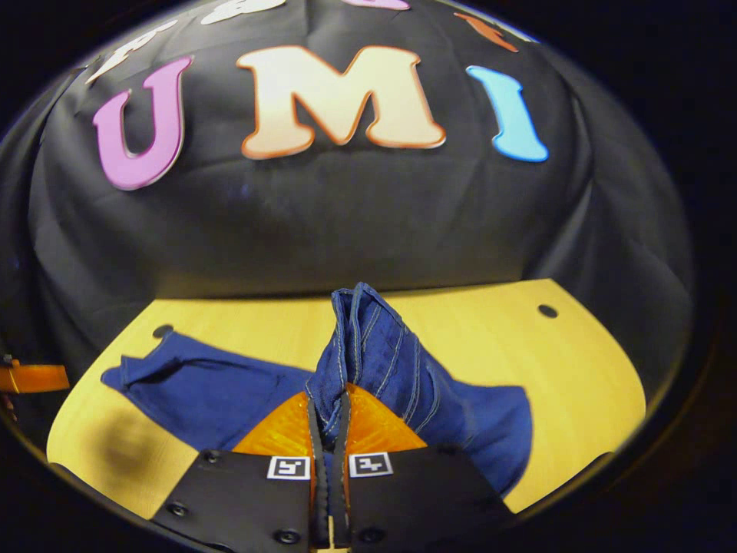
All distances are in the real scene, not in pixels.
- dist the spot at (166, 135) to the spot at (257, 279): 0.402 m
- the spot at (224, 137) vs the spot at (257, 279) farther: the spot at (257, 279)
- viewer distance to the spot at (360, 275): 0.508 m
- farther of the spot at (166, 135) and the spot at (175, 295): the spot at (175, 295)
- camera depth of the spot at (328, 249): 0.469 m
